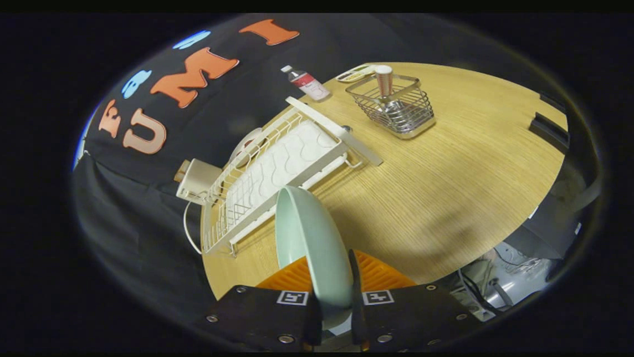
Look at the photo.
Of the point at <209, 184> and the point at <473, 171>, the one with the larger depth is the point at <209, 184>.
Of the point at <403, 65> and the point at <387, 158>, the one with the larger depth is the point at <403, 65>.
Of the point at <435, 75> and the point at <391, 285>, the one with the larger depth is the point at <435, 75>.
